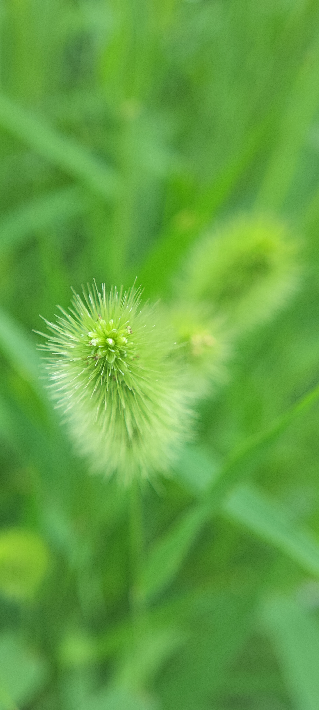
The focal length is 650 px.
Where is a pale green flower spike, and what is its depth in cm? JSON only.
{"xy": [119, 384], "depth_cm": 6.5}
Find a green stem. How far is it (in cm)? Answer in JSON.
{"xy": [136, 578], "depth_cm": 11.3}
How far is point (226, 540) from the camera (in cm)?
12.9
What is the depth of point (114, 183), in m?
0.115
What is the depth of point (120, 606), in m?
0.130
